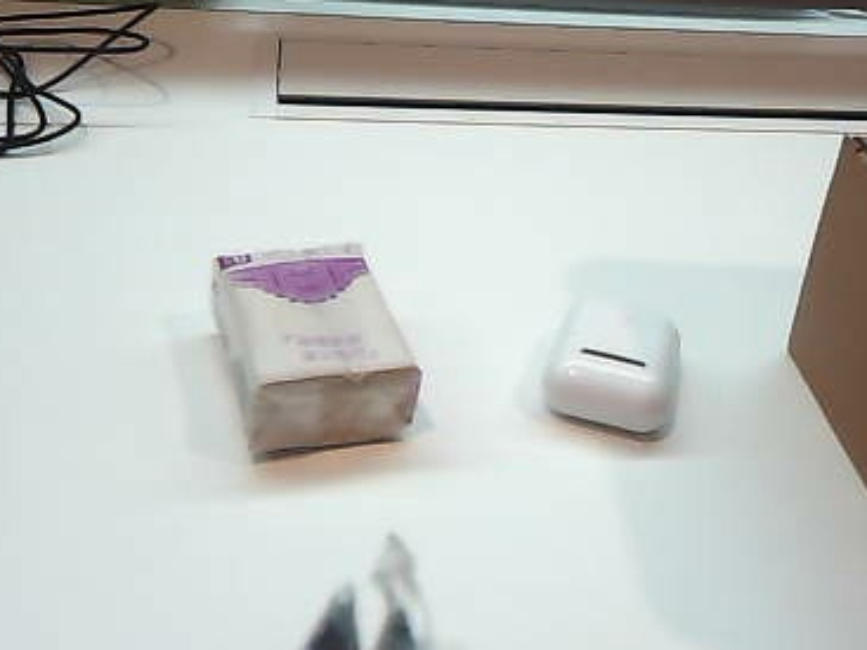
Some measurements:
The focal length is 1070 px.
Should the TCP slide left or right to align with the white-and-purple block?
A. left
B. right
-> A.
Should the TCP slide left or right to align with the small white earbud-style case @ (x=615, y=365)?
A. right
B. left
-> A.
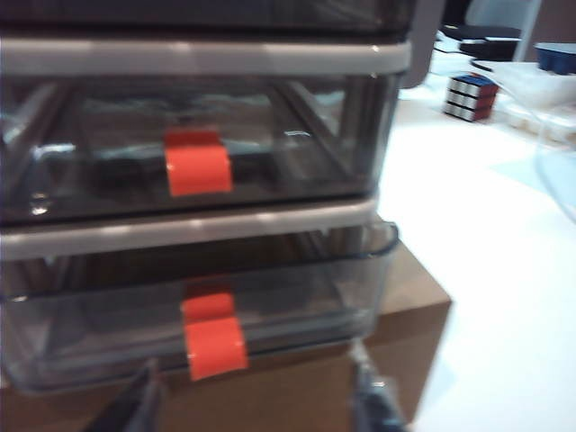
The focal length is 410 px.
Should the TCP slide left or right to align with the red handle?
A. left
B. right
-> A.
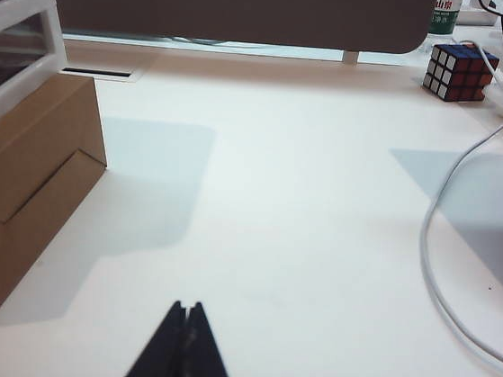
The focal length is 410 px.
Should the TCP slide left or right to align with the box @ (x=7, y=206)?
A. left
B. right
-> A.
